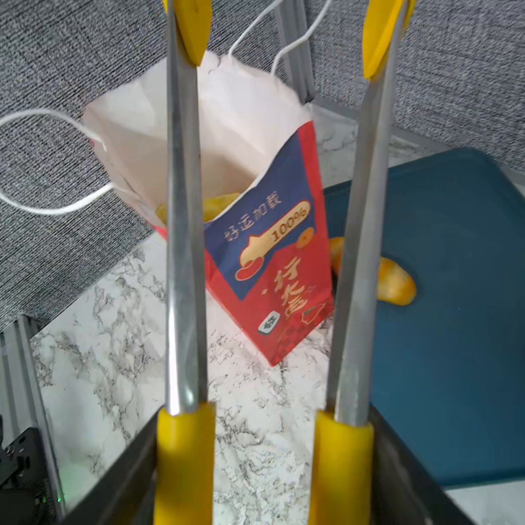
left/right shift for the dark blue tray seen at (470, 392): Right 210 millimetres.
forward distance from the gripper tips along the tool axis to the dark blue tray seen at (470, 392): 152 millimetres.
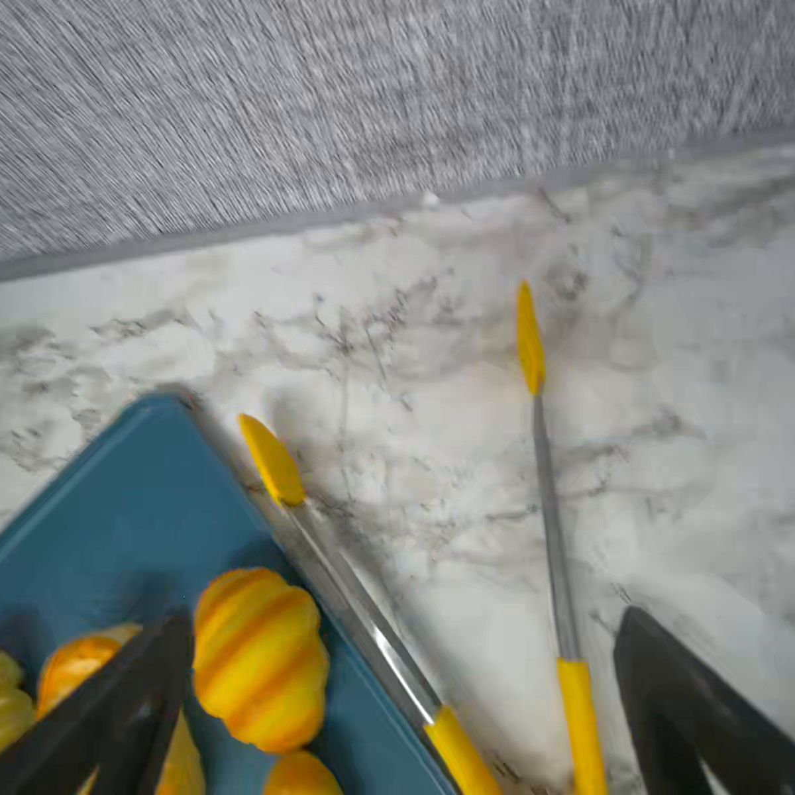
left/right shift for the dark blue tray seen at (142, 523): Left 184 millimetres.
forward distance from the gripper tips along the tool axis to the dark blue tray seen at (142, 523): 174 millimetres.
